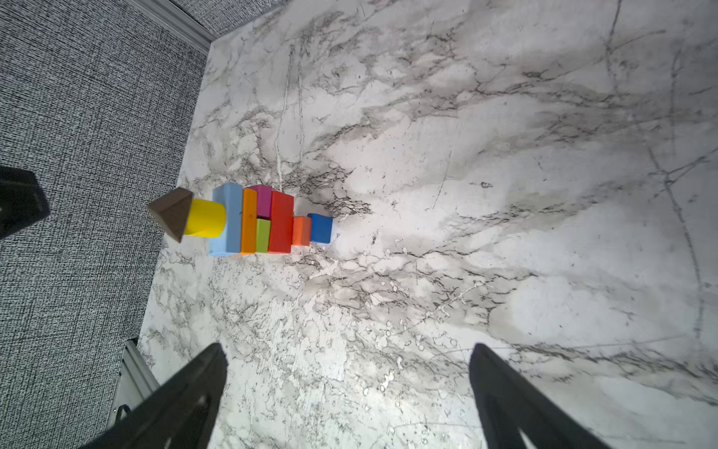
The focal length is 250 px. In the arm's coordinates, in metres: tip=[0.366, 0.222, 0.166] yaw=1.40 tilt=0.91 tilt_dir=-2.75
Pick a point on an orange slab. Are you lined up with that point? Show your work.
Orange slab: pixel (249, 222)
Where the gripper would land, going straight down: (446, 318)
Offset right in the image ≈ -0.146 m
Offset up in the image ≈ 0.080 m
Image right, in the arm's axes = (cos(yaw), sin(yaw)) = (cos(1.40), sin(1.40)) = (0.170, 0.985)
Image up, in the arm's axes = (-sin(yaw), cos(yaw)) = (-0.985, 0.170)
Move = offset right × image right + offset up × image up = -0.146 × (0.170, 0.985) + 0.080 × (-0.985, 0.170) = (-0.104, -0.130) m
Target = tip + move = (0.366, 0.222) + (-0.104, -0.130) = (0.262, 0.092) m
Distance to move = √((-0.104)² + (-0.130)²) = 0.166 m
Lined up (within 0.02 m)? 0.166 ≥ 0.02, so no
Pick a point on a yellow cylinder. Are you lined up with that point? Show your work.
Yellow cylinder: pixel (208, 223)
Where the gripper would land, going straight down: (446, 318)
Offset right in the image ≈ -0.151 m
Offset up in the image ≈ 0.073 m
Image right, in the arm's axes = (cos(yaw), sin(yaw)) = (cos(1.40), sin(1.40)) = (0.170, 0.985)
Image up, in the arm's axes = (-sin(yaw), cos(yaw)) = (-0.985, 0.170)
Move = offset right × image right + offset up × image up = -0.151 × (0.170, 0.985) + 0.073 × (-0.985, 0.170) = (-0.098, -0.136) m
Target = tip + move = (0.366, 0.222) + (-0.098, -0.136) = (0.268, 0.086) m
Distance to move = √((-0.098)² + (-0.136)²) = 0.168 m
Lined up (within 0.02 m)? 0.168 ≥ 0.02, so no
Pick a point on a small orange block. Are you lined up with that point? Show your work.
Small orange block: pixel (301, 231)
Where the gripper would land, going straight down: (446, 318)
Offset right in the image ≈ -0.131 m
Offset up in the image ≈ 0.080 m
Image right, in the arm's axes = (cos(yaw), sin(yaw)) = (cos(1.40), sin(1.40)) = (0.170, 0.985)
Image up, in the arm's axes = (-sin(yaw), cos(yaw)) = (-0.985, 0.170)
Move = offset right × image right + offset up × image up = -0.131 × (0.170, 0.985) + 0.080 × (-0.985, 0.170) = (-0.101, -0.115) m
Target = tip + move = (0.366, 0.222) + (-0.101, -0.115) = (0.265, 0.107) m
Distance to move = √((-0.101)² + (-0.115)²) = 0.153 m
Lined up (within 0.02 m)? 0.153 ≥ 0.02, so no
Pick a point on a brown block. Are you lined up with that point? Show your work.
Brown block: pixel (171, 213)
Where the gripper would land, going straight down: (446, 318)
Offset right in the image ≈ -0.148 m
Offset up in the image ≈ 0.074 m
Image right, in the arm's axes = (cos(yaw), sin(yaw)) = (cos(1.40), sin(1.40)) = (0.170, 0.985)
Image up, in the arm's axes = (-sin(yaw), cos(yaw)) = (-0.985, 0.170)
Move = offset right × image right + offset up × image up = -0.148 × (0.170, 0.985) + 0.074 × (-0.985, 0.170) = (-0.098, -0.133) m
Target = tip + move = (0.366, 0.222) + (-0.098, -0.133) = (0.268, 0.089) m
Distance to move = √((-0.098)² + (-0.133)²) = 0.165 m
Lined up (within 0.02 m)? 0.165 ≥ 0.02, so no
